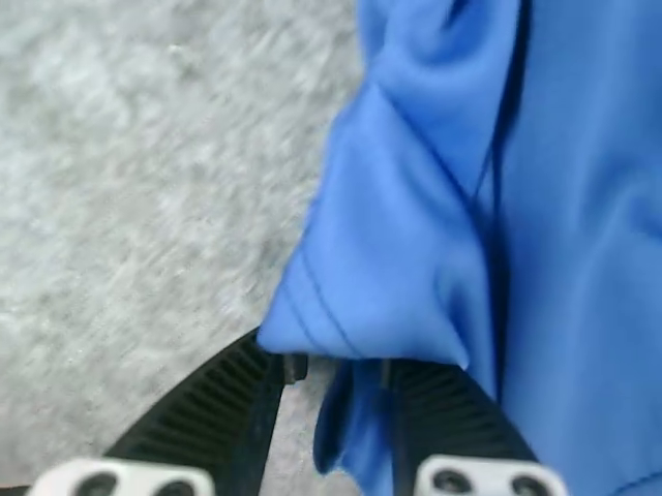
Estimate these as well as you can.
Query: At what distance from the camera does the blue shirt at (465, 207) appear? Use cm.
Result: About 10.1 cm
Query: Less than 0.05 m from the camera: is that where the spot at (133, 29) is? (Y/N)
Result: N
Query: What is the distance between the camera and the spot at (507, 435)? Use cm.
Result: About 8.7 cm
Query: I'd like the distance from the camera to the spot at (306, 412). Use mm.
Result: About 132 mm
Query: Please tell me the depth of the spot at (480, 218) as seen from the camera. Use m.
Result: About 0.103 m
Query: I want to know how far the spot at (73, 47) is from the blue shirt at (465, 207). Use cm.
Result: About 8.7 cm
